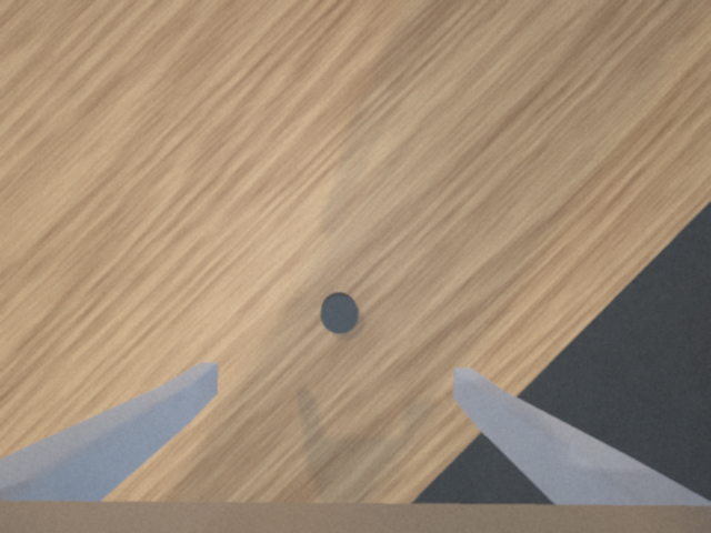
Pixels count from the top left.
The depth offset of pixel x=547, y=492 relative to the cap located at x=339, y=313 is -0.169 meters.
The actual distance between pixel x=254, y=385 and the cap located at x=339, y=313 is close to 0.090 meters.
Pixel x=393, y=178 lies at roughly 0.289 meters from the camera.
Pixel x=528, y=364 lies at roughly 0.302 meters from the camera.
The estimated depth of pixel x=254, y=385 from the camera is 0.288 meters.
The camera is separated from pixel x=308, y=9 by 0.280 meters.
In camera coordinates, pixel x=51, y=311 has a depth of 0.275 meters.
